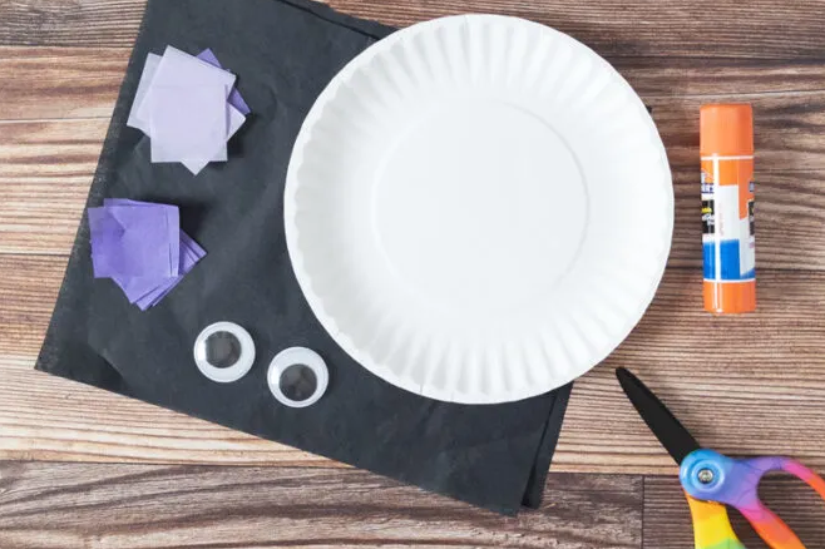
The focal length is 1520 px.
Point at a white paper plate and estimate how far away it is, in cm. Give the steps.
Position in the image: (478, 208)
Opposite edges: (286, 204), (671, 212)
Size in pixels = sqrt((671 - 286)^2 + (212 - 204)^2) = 385 px
Actual size ≈ 15.4 cm
Distance from the camera = focal length * actual size / size in pixels = 1520 * 15.4 / 385 = 60.8 cm
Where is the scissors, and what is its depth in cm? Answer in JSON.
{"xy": [742, 495], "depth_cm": 59.6}
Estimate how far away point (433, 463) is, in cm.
61.3
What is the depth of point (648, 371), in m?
0.616
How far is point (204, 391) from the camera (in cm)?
61.5
